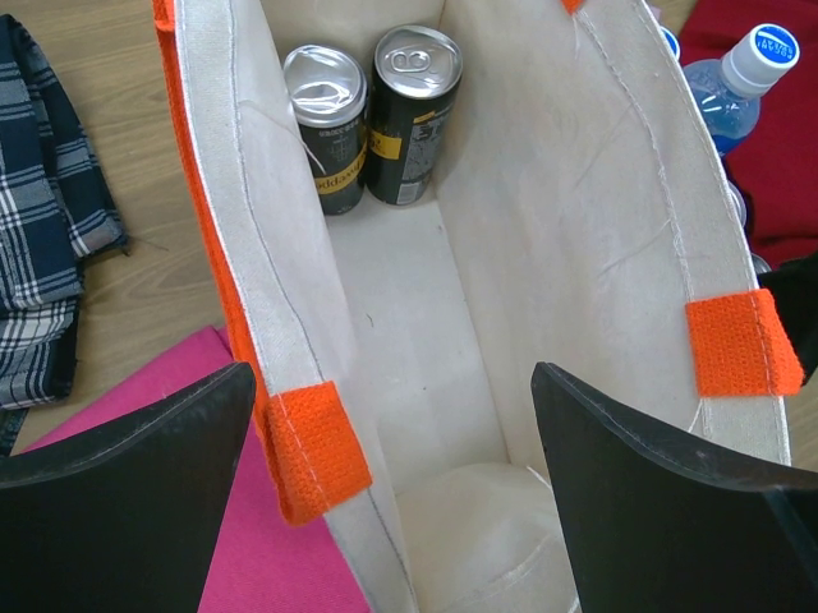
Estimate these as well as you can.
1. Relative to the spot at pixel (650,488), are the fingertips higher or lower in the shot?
higher
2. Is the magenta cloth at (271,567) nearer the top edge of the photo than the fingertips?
no
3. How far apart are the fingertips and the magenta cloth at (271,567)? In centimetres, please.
25.9
